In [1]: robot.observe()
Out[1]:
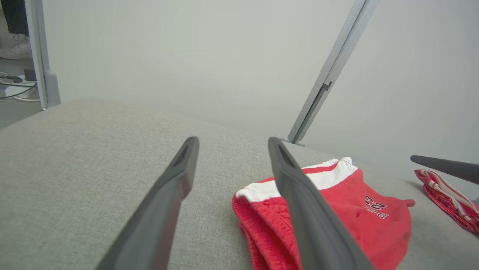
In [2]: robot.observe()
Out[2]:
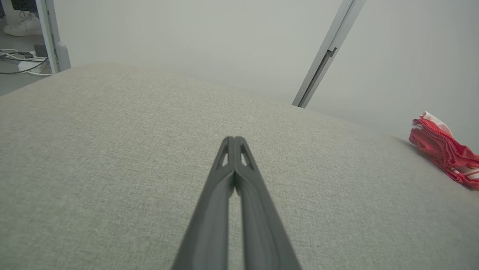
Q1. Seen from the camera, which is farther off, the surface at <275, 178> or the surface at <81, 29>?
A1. The surface at <81, 29>.

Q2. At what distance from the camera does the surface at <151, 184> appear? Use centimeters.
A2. 18.6 centimeters.

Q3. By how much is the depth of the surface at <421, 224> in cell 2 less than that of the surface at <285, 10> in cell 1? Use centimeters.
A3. 32.2 centimeters.

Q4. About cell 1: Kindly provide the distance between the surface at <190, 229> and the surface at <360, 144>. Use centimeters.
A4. 81.2 centimeters.

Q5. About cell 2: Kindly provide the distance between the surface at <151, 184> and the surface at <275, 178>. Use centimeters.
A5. 14.4 centimeters.

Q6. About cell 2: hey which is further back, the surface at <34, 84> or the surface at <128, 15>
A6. The surface at <128, 15>.

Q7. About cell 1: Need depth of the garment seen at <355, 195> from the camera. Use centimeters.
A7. 29.3 centimeters.

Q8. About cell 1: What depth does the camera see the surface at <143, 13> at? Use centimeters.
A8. 58.1 centimeters.

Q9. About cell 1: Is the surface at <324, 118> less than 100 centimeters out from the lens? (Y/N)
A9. Y.

